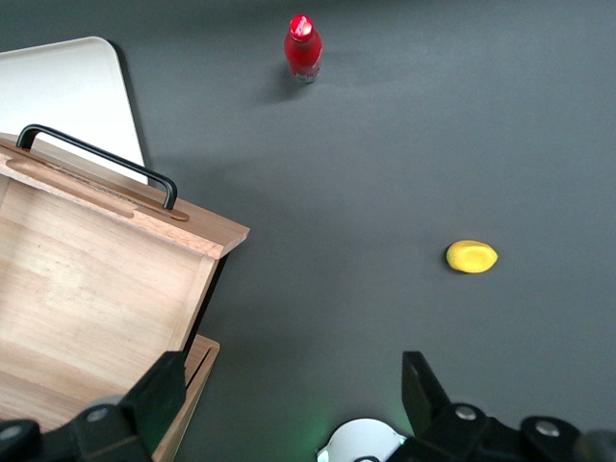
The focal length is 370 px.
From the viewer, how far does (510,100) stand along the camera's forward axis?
24.70 inches

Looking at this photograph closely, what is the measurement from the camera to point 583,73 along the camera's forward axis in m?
0.621

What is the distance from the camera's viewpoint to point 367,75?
618 mm

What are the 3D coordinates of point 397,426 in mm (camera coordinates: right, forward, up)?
(171, 740, -393)

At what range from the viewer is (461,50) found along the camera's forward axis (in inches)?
24.11

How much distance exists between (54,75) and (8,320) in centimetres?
40.3

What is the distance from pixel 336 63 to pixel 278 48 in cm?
9.8

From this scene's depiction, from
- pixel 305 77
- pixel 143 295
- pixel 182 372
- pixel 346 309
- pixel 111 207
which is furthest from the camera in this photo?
pixel 346 309

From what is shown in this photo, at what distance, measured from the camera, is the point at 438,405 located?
104 mm

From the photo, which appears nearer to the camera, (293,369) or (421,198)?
(421,198)

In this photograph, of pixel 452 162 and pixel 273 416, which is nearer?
pixel 452 162

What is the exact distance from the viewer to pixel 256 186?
649 mm

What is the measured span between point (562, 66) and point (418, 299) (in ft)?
1.538

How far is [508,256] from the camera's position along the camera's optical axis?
67.7cm

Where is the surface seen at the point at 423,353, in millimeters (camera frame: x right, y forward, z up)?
(214, 711, -236)

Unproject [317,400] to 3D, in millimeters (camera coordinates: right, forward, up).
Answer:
(9, 727, -334)

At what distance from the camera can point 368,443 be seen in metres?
0.689

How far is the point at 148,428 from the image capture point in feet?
0.363

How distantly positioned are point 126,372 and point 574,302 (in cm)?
77.0

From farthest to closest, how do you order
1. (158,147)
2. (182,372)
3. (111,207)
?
(158,147)
(111,207)
(182,372)

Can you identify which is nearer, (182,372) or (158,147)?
(182,372)

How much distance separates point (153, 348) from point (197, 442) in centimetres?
38.2

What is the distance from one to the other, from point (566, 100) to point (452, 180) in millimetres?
232
